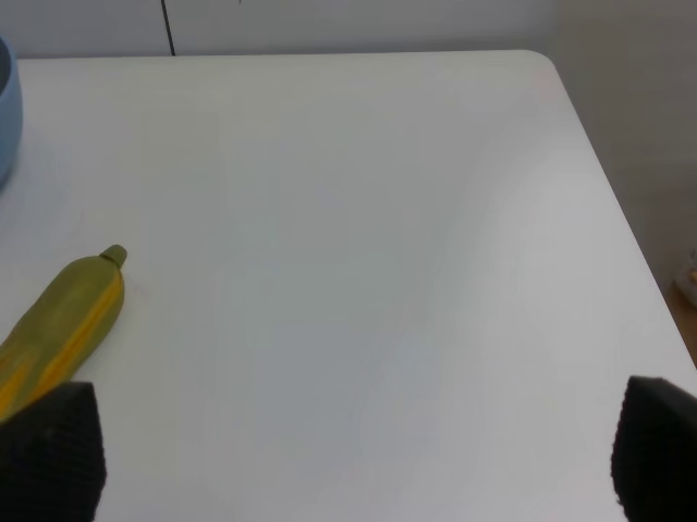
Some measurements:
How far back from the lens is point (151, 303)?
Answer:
That's 483 mm.
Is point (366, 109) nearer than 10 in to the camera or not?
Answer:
No
